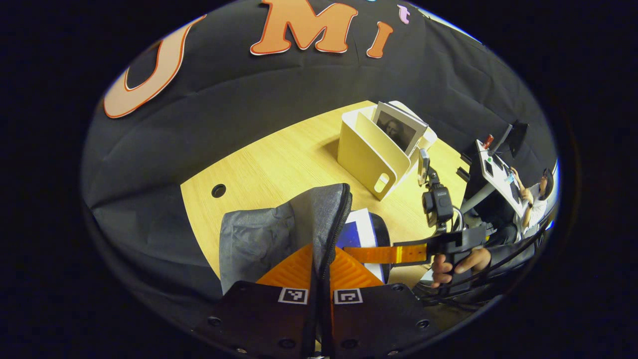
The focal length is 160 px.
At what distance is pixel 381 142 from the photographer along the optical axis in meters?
0.428

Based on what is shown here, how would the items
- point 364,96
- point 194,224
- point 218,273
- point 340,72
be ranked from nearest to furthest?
point 218,273 < point 194,224 < point 340,72 < point 364,96

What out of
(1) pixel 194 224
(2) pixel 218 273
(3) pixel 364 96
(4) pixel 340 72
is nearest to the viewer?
(2) pixel 218 273

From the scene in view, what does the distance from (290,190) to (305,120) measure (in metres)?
0.412

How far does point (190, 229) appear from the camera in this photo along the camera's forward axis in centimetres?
52.1

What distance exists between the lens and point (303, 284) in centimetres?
7.7

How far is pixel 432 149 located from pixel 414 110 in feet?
1.513

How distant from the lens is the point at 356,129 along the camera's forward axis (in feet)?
1.571

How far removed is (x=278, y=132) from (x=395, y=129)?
18.17 inches

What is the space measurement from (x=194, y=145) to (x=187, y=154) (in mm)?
48

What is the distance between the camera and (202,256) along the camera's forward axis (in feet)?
1.741

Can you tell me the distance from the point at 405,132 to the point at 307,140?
0.371m

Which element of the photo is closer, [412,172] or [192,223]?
[192,223]

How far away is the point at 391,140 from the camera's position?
0.392 metres

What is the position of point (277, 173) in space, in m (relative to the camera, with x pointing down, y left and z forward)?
(-0.038, 0.134, 0.507)

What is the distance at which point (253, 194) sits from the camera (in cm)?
45.9

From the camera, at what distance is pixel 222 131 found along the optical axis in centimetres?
44.0

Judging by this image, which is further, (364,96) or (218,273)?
(364,96)

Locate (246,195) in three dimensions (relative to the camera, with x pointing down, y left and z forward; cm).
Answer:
(3.9, 22.2, 45.7)

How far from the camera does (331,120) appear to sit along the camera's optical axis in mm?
697

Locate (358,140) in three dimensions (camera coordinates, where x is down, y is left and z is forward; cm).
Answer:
(-12.9, -10.5, 39.2)

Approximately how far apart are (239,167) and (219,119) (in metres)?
0.209
